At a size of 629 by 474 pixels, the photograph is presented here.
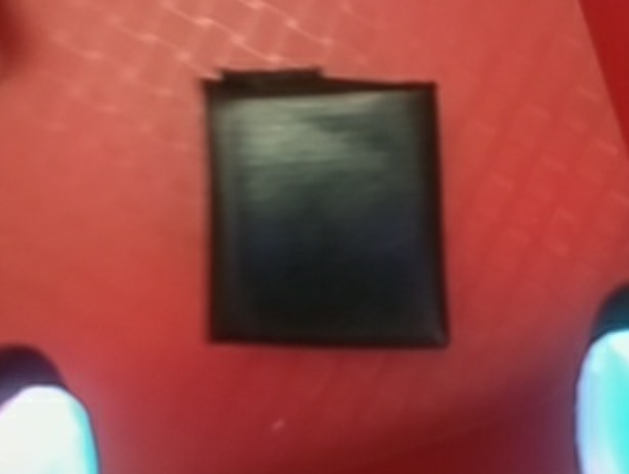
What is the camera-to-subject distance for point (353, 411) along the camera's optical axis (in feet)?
0.475

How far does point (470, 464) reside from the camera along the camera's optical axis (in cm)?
14.0

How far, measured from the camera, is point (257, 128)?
0.375 feet

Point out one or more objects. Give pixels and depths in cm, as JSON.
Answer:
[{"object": "black box", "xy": [326, 208], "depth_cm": 11.6}]

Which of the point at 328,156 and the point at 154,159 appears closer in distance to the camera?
the point at 328,156

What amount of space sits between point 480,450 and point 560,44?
86 mm

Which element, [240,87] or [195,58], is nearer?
[240,87]

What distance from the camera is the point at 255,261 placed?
0.116 meters

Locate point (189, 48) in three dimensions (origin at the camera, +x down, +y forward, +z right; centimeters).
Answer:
(-3.8, 13.6, -2.6)

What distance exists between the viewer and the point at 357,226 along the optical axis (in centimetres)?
11.6

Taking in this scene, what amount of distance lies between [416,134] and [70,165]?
71 millimetres

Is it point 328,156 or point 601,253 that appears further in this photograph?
point 601,253

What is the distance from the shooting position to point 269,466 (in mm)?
146

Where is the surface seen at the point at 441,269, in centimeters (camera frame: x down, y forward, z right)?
(0.6, 11.8, 2.2)

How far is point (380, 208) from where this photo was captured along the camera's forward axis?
0.116m

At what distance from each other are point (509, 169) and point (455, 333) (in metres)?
0.036

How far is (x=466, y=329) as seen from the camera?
0.471 ft
